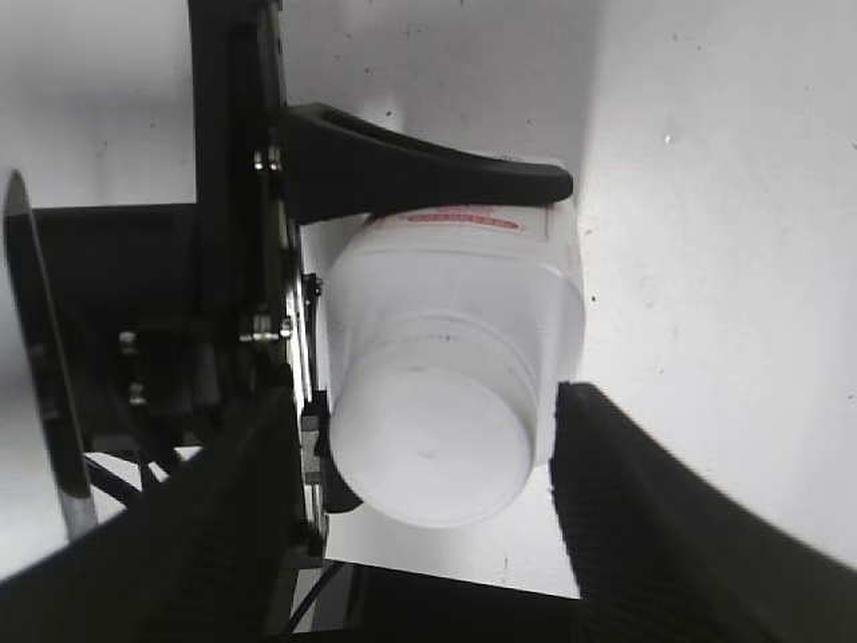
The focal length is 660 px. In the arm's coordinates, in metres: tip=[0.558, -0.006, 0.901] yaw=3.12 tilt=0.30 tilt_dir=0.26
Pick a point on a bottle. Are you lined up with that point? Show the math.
Bottle: at (453, 304)
Spot straight below the gripper: (425, 435)
Offset right in the image ≈ 0.001 m
Offset up in the image ≈ 0.018 m
Image right, in the arm's axes = (cos(yaw), sin(yaw)) = (cos(3.12), sin(3.12)) = (-1.000, 0.022)
Image up, in the arm's axes = (-sin(yaw), cos(yaw)) = (-0.022, -1.000)
Move = offset right · image right + offset up · image up = 0.001 · (-1.000, 0.022) + 0.018 · (-0.022, -1.000) = (-0.001, -0.018) m
New position = tip + move = (0.558, -0.006) + (-0.001, -0.018) = (0.557, -0.024) m
Distance to move = √((-0.001)² + (-0.018)²) = 0.018 m
Lined up (within 0.02 m)? 0.018 < 0.02, so yes
